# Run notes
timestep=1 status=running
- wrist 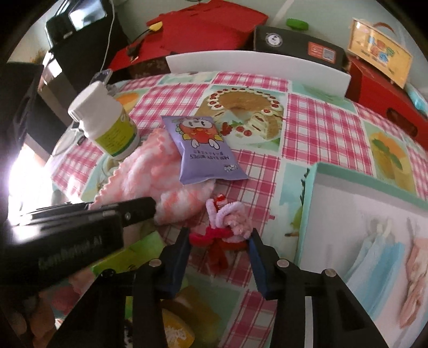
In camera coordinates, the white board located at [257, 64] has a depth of 24.4 cm.
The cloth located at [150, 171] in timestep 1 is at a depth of 13.9 cm.
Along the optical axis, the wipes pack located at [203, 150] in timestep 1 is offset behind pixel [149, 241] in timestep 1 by 4.0 cm.
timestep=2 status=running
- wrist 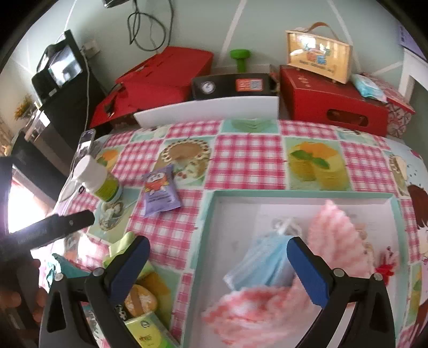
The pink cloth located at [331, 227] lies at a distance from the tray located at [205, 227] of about 15.8 cm.
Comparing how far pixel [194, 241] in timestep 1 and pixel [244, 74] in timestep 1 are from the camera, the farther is pixel [244, 74] in timestep 1.
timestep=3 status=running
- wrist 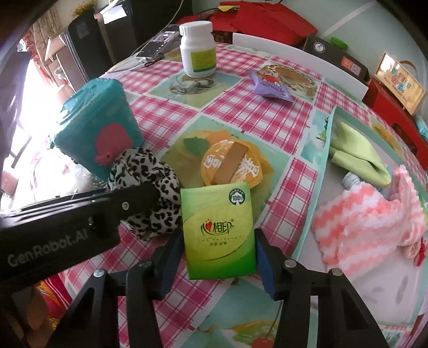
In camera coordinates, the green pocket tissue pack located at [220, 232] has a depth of 10.0 cm.
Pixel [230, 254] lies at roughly 9.6 cm from the camera.
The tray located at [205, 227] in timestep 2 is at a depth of 19.3 cm.
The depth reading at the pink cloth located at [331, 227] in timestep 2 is 16.4 cm.
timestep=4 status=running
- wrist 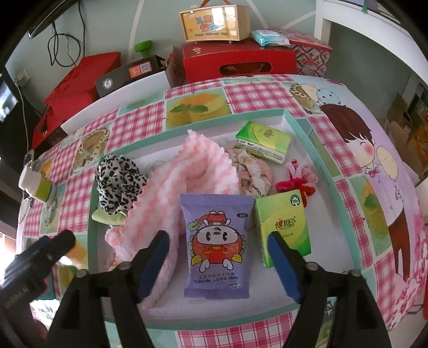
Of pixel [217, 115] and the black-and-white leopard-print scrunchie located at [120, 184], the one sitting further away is pixel [217, 115].
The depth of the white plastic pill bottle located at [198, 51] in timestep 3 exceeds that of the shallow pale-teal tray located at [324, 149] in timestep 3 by 4.7 cm.
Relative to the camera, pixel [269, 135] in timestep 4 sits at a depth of 18.1 cm.
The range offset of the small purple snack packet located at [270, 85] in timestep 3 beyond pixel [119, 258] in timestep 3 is 7.6 cm.
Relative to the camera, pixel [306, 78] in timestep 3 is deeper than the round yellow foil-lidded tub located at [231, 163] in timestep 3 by 10.5 cm.
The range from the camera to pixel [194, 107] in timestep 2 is 36.8 cm.
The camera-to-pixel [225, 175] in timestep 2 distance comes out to 25.8 cm.
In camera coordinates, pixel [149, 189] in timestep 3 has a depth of 10.7 cm.
